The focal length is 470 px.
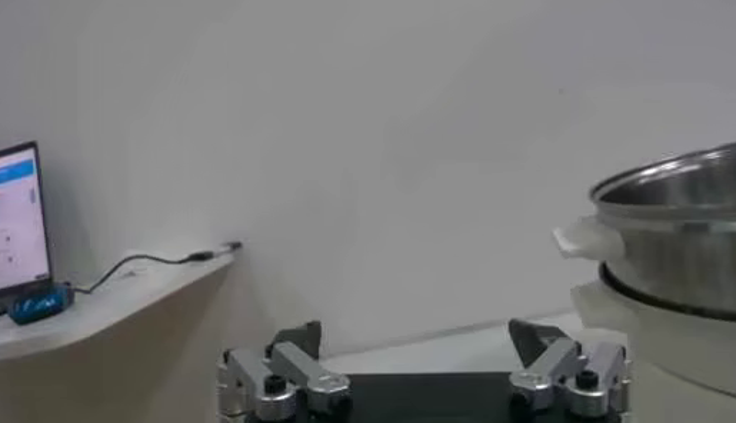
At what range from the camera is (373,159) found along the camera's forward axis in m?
0.73

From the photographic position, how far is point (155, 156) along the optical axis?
0.81m

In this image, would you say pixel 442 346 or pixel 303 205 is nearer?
pixel 442 346

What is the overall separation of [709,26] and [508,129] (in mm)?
291

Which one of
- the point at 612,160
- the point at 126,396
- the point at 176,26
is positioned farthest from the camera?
the point at 126,396

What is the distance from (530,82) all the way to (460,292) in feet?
1.09

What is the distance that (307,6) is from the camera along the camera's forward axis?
713 mm

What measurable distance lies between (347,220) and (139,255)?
1.264ft

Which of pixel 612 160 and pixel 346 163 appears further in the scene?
pixel 346 163

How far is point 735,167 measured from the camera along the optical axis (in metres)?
0.44

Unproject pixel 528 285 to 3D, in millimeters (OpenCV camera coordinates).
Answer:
(246, 113, 708)

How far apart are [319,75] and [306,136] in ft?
0.31

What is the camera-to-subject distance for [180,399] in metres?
0.88

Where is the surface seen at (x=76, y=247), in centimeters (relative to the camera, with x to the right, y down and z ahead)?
(-53.0, 6.6, 87.5)

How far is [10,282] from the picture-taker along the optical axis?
2.688 ft

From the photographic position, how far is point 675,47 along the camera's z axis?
0.61 m

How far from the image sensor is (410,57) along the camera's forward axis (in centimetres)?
69.3
